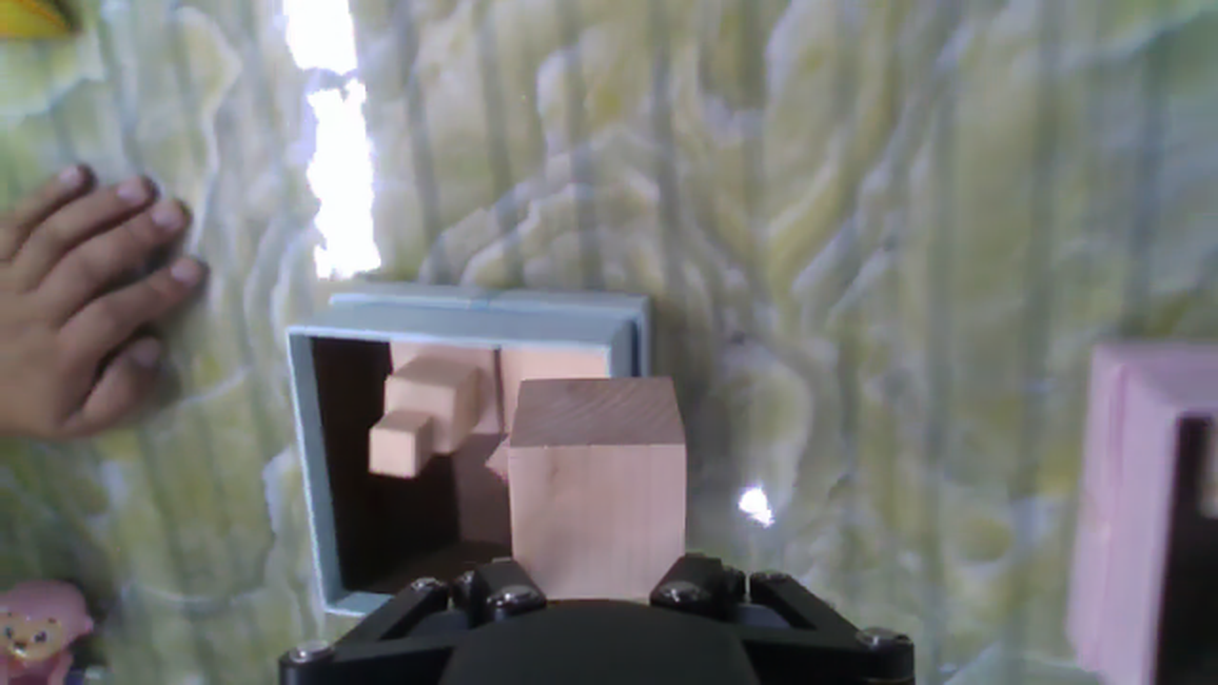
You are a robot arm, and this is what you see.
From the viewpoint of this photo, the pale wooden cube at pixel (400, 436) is 343 mm away.
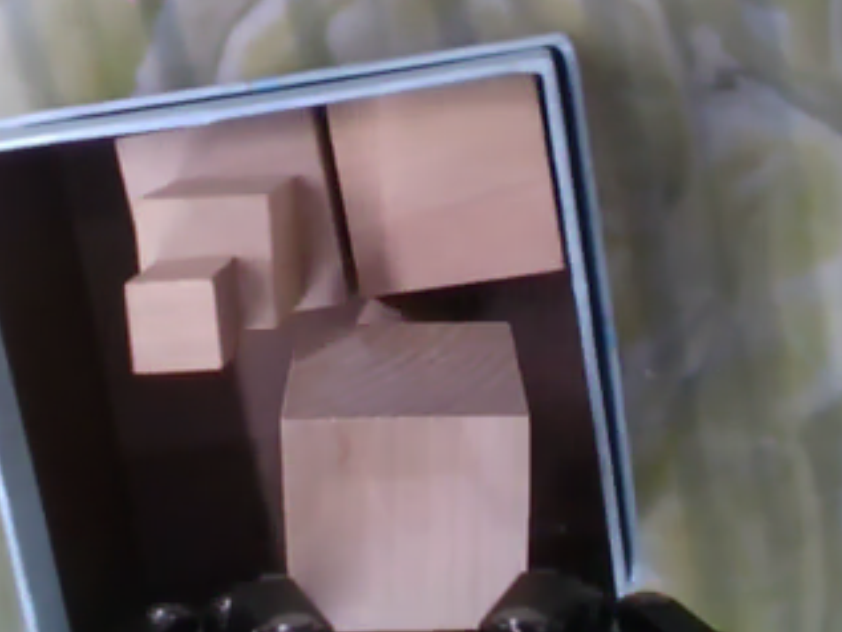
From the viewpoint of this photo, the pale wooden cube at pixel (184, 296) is 241 mm away.
